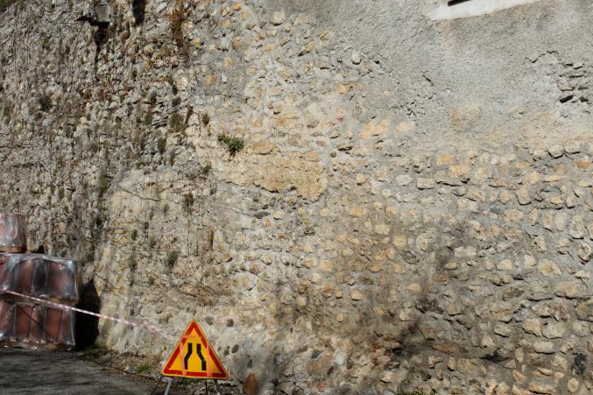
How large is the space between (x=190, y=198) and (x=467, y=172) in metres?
3.72

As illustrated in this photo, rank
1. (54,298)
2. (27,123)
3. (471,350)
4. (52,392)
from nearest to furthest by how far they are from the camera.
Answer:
(471,350) → (52,392) → (54,298) → (27,123)

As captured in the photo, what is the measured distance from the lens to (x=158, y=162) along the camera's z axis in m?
9.15

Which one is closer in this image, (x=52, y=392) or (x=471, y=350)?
(x=471, y=350)

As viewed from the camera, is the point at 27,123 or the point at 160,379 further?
the point at 27,123

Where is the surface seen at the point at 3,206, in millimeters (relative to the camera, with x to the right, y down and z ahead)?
(-5125, 154, 13420)

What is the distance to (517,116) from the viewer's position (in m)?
5.38

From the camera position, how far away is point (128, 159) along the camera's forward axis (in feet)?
32.1

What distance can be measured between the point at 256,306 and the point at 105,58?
192 inches

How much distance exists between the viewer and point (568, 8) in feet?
16.7

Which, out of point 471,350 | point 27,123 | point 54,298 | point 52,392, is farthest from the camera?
point 27,123

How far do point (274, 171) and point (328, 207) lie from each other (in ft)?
2.77

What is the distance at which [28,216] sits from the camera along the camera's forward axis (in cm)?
1233

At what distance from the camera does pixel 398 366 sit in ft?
19.6

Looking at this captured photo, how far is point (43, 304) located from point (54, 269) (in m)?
0.45

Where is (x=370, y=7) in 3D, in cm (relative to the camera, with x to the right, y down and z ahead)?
(62, -159, 644)

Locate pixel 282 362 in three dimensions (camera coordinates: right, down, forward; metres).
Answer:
(-0.13, 1.45, 6.89)

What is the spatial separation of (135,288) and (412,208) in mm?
4491

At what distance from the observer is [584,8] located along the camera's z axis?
5006 millimetres

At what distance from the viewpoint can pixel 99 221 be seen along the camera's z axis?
1031 cm

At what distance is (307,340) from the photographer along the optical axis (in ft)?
22.3

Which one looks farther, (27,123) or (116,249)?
(27,123)

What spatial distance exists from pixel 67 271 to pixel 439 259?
5176 millimetres
